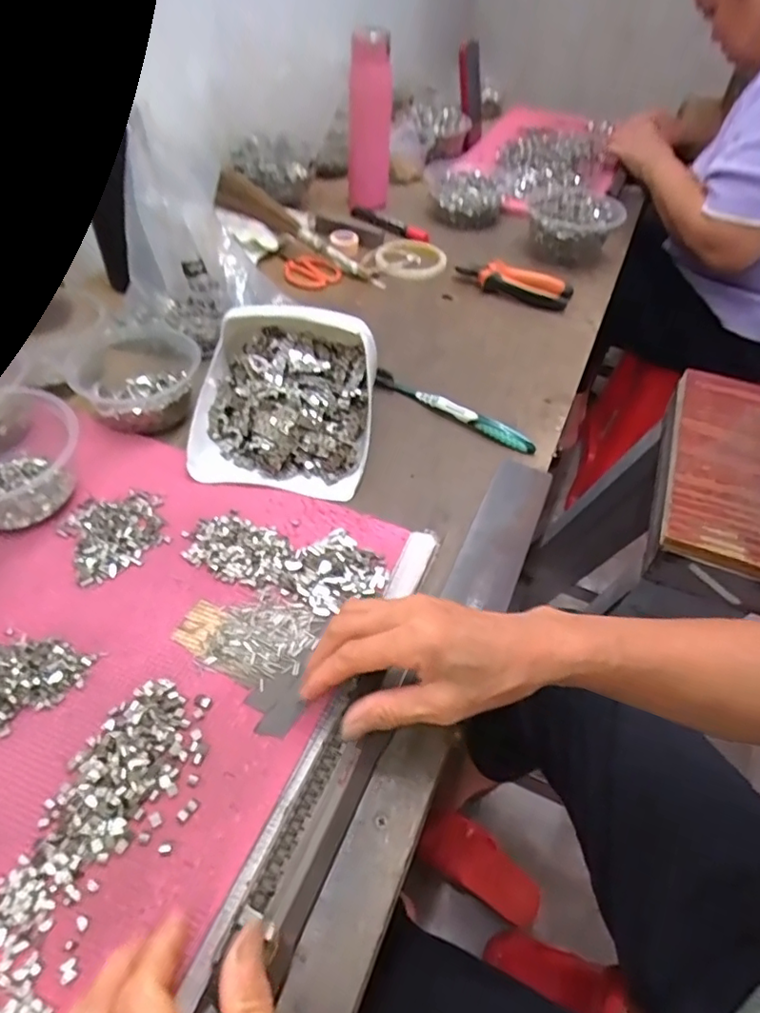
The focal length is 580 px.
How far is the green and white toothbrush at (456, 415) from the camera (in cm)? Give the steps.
Opposite edges: (376, 373), (536, 451)
True size across the view: about 17.6 cm
Apparent size = sqrt((536 - 376)^2 + (451 - 373)^2) = 178 px
Distance from the camera = focal length * true size / apparent size = 580 * 17.6 / 178 = 57.3 cm
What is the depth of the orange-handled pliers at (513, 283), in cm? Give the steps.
Opposite edges: (455, 266), (570, 298)
True size across the view: about 15.2 cm
Apparent size = sqrt((570 - 455)^2 + (298 - 266)^2) = 119 px
Distance from the camera = focal length * true size / apparent size = 580 * 15.2 / 119 = 74.1 cm
